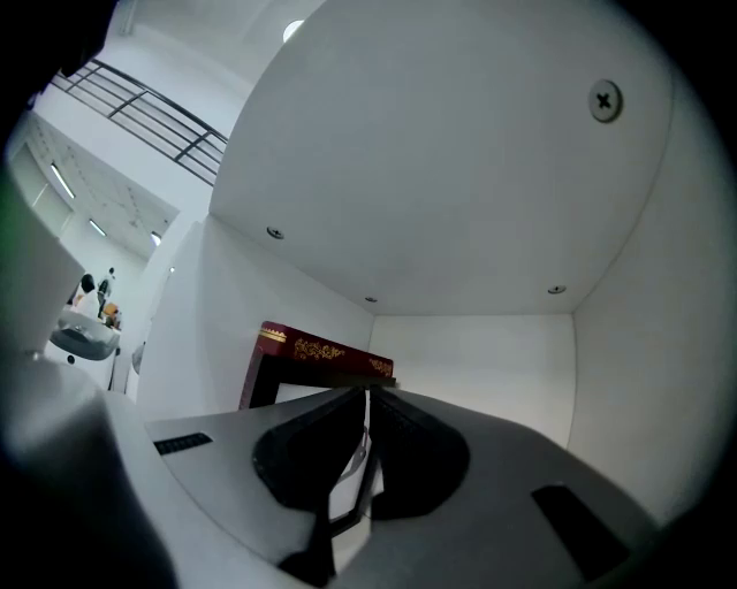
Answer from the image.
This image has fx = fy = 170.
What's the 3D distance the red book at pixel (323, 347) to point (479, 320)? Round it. 17 cm
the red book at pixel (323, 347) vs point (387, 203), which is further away The red book at pixel (323, 347)
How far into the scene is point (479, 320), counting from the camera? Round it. 18 cm
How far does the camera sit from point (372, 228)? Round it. 10 cm
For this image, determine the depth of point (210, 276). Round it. 11 cm
